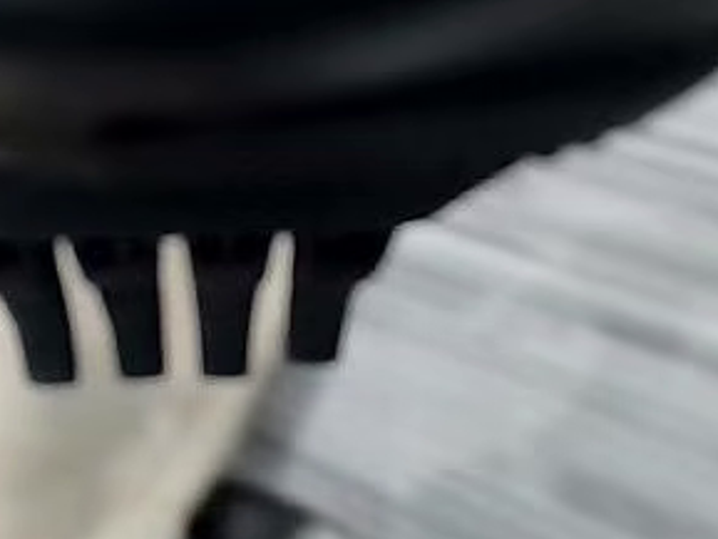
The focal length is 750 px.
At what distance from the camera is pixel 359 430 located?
0.629 m

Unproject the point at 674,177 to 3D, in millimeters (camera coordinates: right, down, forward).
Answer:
(238, -66, 657)

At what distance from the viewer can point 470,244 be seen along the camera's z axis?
66.8cm

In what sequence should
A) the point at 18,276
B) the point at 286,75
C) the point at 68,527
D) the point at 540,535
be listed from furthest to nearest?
the point at 540,535, the point at 68,527, the point at 18,276, the point at 286,75

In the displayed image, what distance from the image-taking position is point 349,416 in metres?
0.636

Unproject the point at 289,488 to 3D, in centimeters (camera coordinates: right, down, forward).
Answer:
(-5.8, 18.6, 62.3)

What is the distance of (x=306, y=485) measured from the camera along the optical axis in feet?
2.037

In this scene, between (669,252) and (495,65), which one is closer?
(495,65)

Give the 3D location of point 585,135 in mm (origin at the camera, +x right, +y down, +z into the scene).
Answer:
(20, -12, 78)

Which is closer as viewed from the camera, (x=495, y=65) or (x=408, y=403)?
(x=495, y=65)

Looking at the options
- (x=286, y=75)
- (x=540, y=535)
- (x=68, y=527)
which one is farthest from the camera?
(x=540, y=535)

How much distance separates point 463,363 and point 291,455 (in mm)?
161

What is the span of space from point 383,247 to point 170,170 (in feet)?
0.173

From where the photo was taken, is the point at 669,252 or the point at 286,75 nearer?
the point at 286,75

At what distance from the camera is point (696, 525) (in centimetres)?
56.2

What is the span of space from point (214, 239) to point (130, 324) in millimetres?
20

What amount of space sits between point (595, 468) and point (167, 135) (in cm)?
58.0

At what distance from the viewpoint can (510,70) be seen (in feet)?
0.215

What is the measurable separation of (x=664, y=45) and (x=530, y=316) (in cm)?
58.1

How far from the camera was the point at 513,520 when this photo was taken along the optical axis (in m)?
0.583

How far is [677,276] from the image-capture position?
2.066ft

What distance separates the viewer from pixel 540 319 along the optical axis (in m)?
0.635

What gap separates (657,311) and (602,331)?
4.0cm
